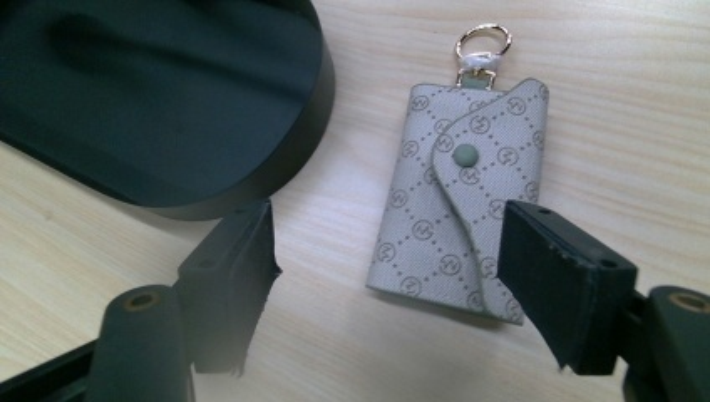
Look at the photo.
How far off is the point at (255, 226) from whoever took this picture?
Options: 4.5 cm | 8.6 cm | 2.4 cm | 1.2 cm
8.6 cm
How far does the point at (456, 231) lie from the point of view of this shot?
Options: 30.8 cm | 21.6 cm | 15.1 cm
15.1 cm
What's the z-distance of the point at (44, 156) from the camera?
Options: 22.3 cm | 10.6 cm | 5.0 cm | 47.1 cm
22.3 cm
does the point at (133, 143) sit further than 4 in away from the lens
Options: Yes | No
Yes
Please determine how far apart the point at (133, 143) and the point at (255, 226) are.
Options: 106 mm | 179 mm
179 mm
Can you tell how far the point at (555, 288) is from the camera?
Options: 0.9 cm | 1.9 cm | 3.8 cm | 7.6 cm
7.6 cm
